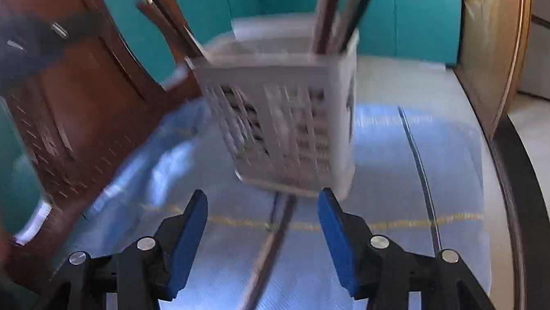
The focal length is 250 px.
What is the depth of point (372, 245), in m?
0.071
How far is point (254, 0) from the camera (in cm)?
141.4
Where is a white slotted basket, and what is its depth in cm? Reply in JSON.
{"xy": [280, 101], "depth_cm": 19.7}
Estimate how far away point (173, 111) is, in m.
0.342
